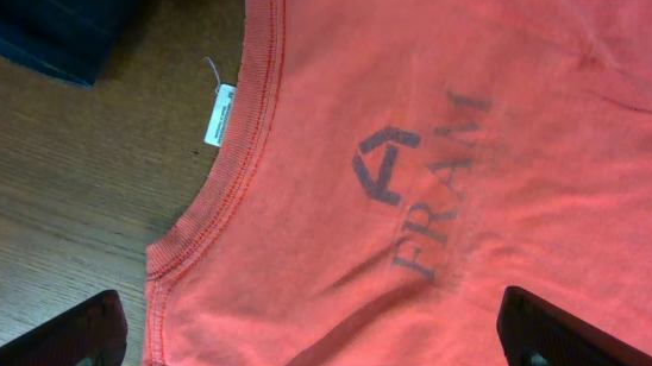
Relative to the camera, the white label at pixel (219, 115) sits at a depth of 0.201 meters.
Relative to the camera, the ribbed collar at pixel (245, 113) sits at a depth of 0.199 meters.
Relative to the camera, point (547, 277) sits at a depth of 0.195 meters.
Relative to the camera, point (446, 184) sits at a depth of 0.195 meters.
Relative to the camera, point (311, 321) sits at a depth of 0.202 meters.
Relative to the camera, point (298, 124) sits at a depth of 0.198 meters.
